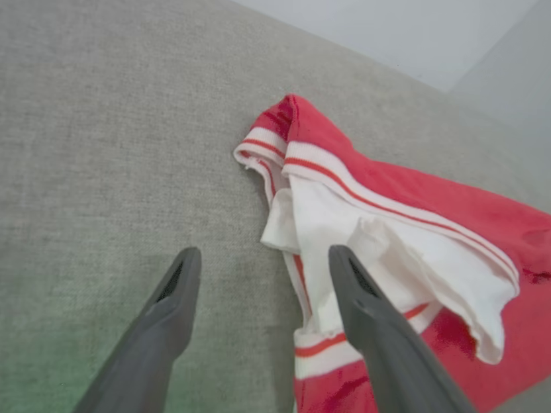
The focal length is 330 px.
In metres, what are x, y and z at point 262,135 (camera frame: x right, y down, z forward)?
(-0.007, -0.039, 0.178)

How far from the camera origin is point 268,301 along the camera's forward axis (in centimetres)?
14.5

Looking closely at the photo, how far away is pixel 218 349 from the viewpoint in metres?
0.13

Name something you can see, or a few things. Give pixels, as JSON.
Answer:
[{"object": "sleeve", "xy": [407, 256]}]

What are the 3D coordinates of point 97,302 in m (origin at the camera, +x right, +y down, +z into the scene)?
(-0.064, 0.034, 0.114)

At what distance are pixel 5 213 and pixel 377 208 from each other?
16.7 cm

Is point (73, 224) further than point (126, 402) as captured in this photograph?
Yes

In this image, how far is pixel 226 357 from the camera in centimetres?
12.6

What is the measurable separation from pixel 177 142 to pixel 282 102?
0.06 metres

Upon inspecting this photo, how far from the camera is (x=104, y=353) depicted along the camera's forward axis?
0.355ft

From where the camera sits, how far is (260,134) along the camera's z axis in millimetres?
179

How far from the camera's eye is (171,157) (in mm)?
160

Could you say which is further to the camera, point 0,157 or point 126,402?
point 0,157

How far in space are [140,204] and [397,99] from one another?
28.2 centimetres

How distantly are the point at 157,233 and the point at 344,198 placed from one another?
0.09m

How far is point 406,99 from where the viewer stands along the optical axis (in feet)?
1.12

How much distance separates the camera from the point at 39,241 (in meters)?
0.12

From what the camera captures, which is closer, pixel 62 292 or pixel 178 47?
pixel 62 292
